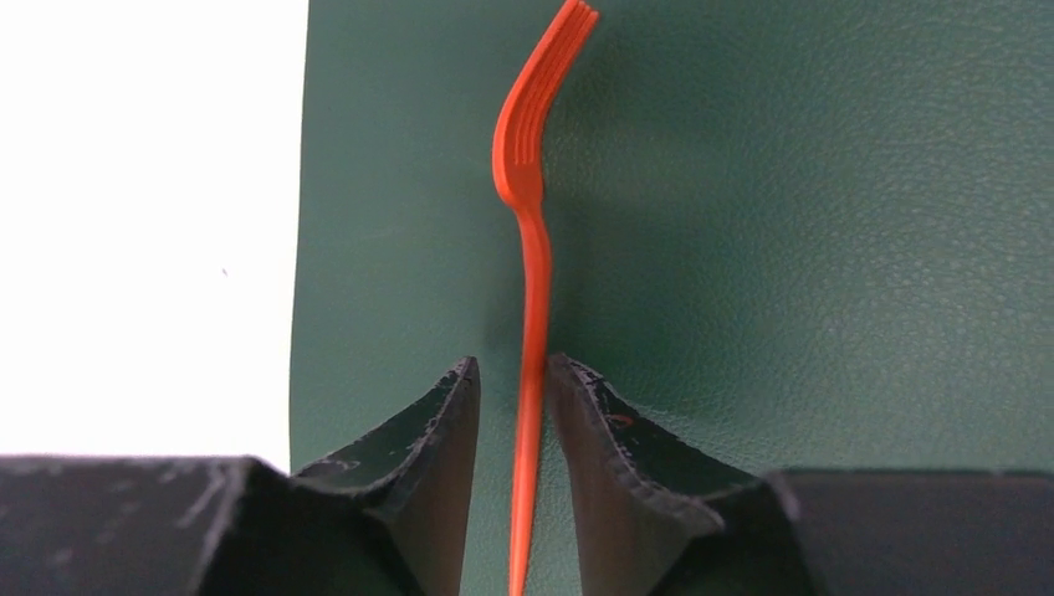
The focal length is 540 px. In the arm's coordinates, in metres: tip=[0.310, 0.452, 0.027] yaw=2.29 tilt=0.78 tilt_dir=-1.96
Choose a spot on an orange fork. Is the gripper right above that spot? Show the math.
Orange fork: at (535, 286)
Spot straight below the gripper: (522, 367)
Error right in the picture ≈ 0.005 m
Error up in the picture ≈ 0.024 m
Picture right, in the arm's axes = (cos(yaw), sin(yaw)) = (cos(2.29), sin(2.29)) = (-0.659, 0.752)
Picture up, in the arm's axes = (-sin(yaw), cos(yaw)) = (-0.752, -0.659)
Move = error right × picture right + error up × picture up = 0.005 × (-0.659, 0.752) + 0.024 × (-0.752, -0.659) = (-0.021, -0.012) m
Goal = tip + move = (0.310, 0.452) + (-0.021, -0.012) = (0.289, 0.440) m
Distance to move = √((-0.021)² + (-0.012)²) = 0.024 m
Lined up (within 0.02 m)? 0.024 ≥ 0.02, so no
